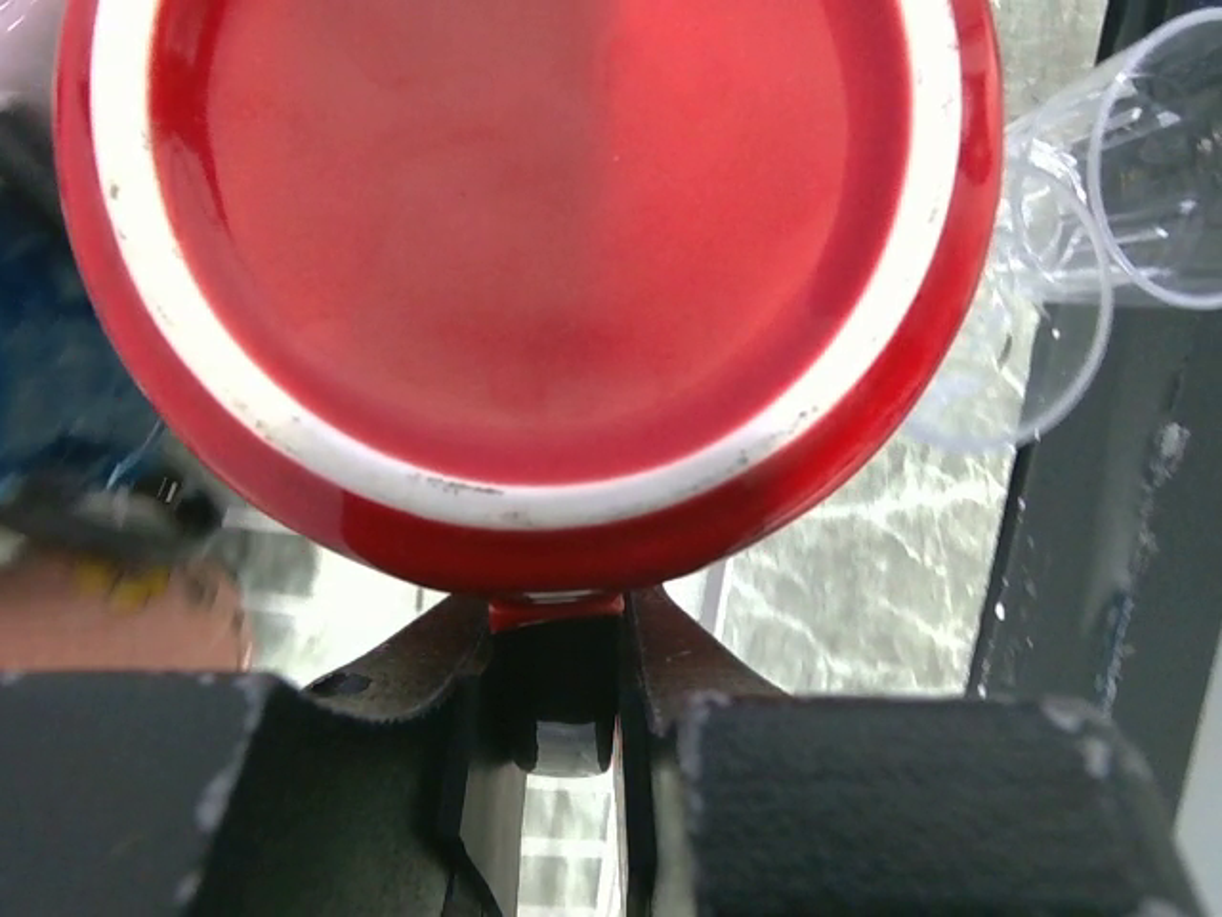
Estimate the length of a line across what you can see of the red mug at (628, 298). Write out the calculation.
Actual span ≈ 8.2 cm
Opposite edges: (94, 298), (969, 298)
Span in the image = 969 − 94 = 875 px
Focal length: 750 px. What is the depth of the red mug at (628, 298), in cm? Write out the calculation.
Distance = focal length × actual span ÷ span in the image = 750 × 8.2 ÷ 875 = 7.0 cm
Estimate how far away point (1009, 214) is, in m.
0.304
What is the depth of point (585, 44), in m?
0.068
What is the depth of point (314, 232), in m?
0.067
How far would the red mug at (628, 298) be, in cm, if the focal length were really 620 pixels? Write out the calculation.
Distance = focal length × actual span ÷ span in the image = 620 × 8.2 ÷ 875 = 5.8 cm
